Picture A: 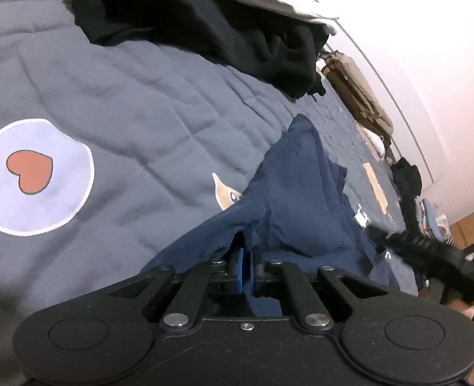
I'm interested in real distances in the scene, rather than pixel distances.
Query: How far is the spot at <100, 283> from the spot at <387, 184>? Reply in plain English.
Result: I get 48.4 inches.
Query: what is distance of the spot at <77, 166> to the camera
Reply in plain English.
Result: Maybe 4.1 inches.
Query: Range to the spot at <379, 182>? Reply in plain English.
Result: 33.3 inches from the camera.
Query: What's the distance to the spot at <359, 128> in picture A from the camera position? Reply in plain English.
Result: Its depth is about 44.7 inches.
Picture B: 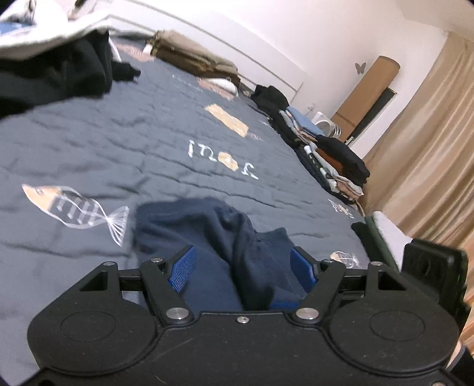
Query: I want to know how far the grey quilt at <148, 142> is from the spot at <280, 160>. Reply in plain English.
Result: Estimated: 20.5 inches.
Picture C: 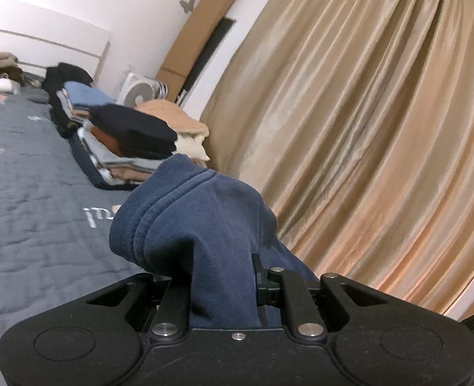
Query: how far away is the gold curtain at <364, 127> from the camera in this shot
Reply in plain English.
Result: The camera is 38.7 inches from the gold curtain at <364, 127>.
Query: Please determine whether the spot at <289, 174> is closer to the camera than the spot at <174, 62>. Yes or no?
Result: yes
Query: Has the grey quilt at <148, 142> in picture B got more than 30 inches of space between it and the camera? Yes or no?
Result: no
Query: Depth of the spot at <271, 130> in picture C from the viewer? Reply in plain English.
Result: 49.6 inches from the camera.
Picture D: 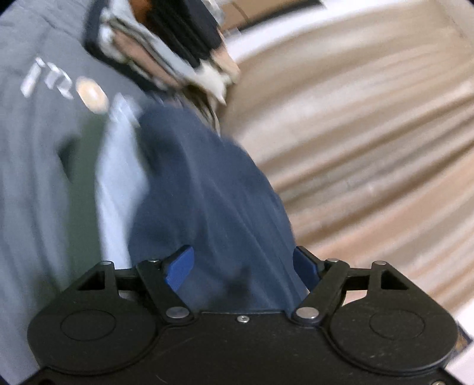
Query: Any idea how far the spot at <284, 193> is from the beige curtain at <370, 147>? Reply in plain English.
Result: Roughly 17.2 inches.
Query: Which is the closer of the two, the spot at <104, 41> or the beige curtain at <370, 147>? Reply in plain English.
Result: That's the spot at <104, 41>.
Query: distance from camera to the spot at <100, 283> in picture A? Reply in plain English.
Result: Approximately 3.6 inches.
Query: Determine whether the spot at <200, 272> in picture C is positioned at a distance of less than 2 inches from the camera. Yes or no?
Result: no
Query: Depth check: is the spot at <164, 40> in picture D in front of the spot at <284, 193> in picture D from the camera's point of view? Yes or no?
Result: yes
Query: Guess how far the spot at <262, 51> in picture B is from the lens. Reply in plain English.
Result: I'd estimate 58.4 inches.
